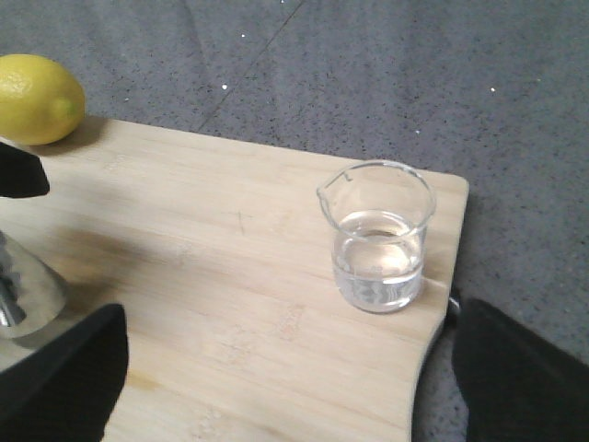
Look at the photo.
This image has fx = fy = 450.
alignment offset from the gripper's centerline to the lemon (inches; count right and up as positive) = (-7, 1)
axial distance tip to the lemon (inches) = 9
